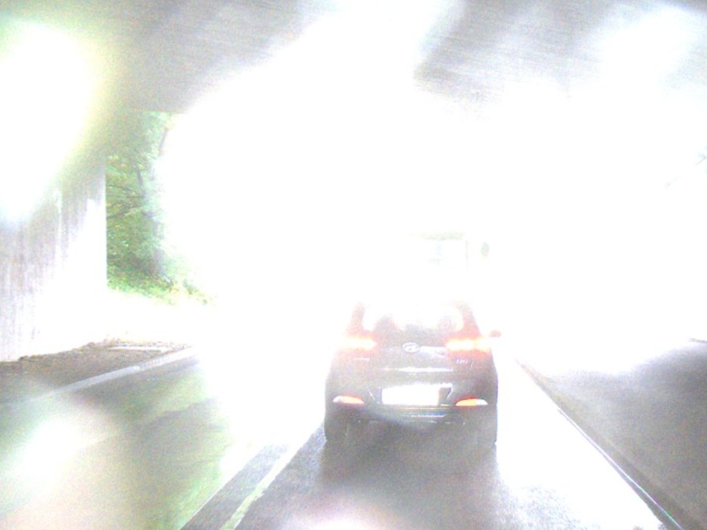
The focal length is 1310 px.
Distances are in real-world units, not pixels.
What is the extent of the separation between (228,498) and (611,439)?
4374mm

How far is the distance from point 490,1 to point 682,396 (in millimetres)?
6739

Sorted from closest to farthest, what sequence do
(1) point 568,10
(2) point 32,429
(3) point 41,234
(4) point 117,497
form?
1. (4) point 117,497
2. (2) point 32,429
3. (1) point 568,10
4. (3) point 41,234

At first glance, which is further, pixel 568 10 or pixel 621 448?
pixel 568 10

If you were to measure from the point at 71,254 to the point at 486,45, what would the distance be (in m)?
9.82

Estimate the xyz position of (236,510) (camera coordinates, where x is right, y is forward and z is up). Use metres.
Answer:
(-0.80, 9.09, -1.61)

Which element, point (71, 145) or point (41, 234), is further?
point (71, 145)

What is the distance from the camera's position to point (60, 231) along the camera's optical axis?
26.5 m

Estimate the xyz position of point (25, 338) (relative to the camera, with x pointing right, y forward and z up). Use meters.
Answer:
(-5.88, 24.13, -1.27)

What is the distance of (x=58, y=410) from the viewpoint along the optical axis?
16.0 metres

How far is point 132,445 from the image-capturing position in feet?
42.0

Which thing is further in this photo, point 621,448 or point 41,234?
point 41,234

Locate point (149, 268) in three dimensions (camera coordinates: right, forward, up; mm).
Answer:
(-6223, 40691, -110)

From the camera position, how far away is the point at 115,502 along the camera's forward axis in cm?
935

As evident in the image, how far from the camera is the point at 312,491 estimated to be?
9896mm

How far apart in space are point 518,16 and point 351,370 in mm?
9842

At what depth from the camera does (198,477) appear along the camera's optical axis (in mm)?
10786

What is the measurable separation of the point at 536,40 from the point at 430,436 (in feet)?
37.1

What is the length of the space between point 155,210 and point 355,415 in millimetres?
24848

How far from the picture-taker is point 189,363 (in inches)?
976

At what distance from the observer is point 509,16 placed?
67.1ft

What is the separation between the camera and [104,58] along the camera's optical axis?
24.5 meters

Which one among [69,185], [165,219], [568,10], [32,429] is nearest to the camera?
[32,429]
